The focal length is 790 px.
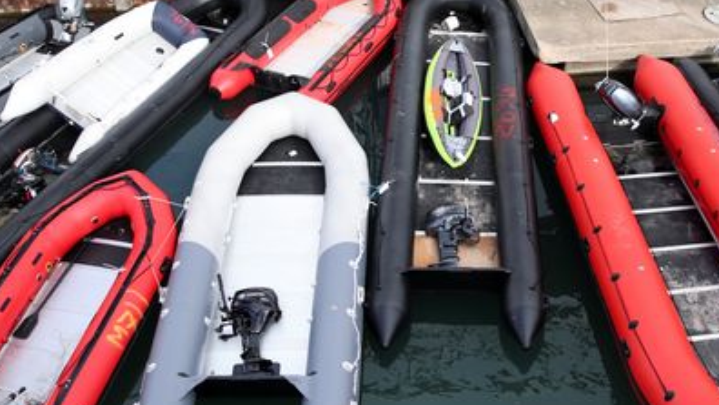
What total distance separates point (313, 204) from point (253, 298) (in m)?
1.71

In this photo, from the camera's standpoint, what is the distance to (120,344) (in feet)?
26.2

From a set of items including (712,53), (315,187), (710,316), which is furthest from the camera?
(712,53)

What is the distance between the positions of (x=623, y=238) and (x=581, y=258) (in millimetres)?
1146

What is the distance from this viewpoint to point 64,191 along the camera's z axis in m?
9.81

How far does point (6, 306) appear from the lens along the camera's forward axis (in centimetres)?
825

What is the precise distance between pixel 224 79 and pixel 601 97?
5264 millimetres

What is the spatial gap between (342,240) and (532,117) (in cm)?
386

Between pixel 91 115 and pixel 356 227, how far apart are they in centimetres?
454

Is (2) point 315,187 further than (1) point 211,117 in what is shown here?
No

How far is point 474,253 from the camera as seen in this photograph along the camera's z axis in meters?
8.61

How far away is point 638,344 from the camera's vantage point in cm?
726

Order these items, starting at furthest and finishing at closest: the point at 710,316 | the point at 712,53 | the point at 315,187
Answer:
the point at 712,53 > the point at 315,187 > the point at 710,316

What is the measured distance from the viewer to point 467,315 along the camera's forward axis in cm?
872

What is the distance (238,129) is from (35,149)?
2646 mm

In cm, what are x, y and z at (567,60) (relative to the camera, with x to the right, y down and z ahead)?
(307, -209, 1134)

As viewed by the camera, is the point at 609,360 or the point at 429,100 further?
the point at 429,100

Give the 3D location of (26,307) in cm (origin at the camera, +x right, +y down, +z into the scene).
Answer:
(-341, 109, 859)

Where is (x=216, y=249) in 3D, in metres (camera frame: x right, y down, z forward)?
(-1.48, 0.50, 8.57)

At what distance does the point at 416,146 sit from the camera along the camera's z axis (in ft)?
31.7

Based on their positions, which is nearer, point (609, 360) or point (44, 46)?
point (609, 360)

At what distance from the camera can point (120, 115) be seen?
10.9 metres

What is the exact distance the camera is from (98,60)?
38.6 ft
